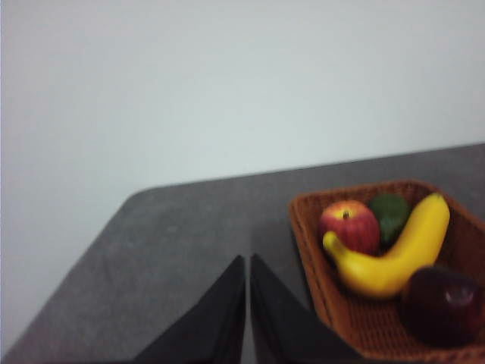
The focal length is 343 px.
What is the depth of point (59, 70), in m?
0.662
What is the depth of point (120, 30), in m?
0.641
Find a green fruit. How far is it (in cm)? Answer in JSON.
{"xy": [391, 214], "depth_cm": 41.4}
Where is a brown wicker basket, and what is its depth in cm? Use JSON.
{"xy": [364, 318], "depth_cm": 33.1}
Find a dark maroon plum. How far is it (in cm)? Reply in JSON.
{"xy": [442, 304], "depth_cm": 27.2}
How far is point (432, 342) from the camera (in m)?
0.285
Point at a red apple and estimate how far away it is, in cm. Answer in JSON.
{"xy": [349, 227], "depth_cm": 37.4}
